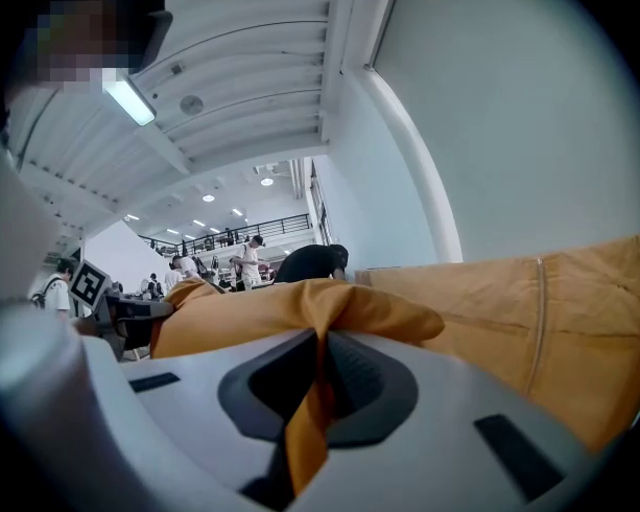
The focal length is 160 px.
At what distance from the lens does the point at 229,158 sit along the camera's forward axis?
1676 millimetres

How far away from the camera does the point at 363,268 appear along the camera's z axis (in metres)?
1.69

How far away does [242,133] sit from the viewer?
60.02 inches

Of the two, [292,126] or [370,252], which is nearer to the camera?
[370,252]

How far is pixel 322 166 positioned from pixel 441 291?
2644 millimetres

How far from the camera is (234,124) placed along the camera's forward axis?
1.35 meters

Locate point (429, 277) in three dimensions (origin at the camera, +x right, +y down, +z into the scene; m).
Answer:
(0.524, 0.106, 0.663)

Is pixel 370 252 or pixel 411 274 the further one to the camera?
pixel 370 252

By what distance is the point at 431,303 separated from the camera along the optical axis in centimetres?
66.4

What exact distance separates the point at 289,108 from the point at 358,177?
1.18 m

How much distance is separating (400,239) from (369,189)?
503 mm

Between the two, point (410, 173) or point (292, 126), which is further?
point (292, 126)

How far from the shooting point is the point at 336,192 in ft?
6.80

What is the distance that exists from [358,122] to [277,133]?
49.07 inches

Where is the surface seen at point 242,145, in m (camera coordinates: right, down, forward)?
(-1.029, -1.458, 1.698)

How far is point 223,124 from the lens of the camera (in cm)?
128.9

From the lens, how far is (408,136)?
70.2 cm
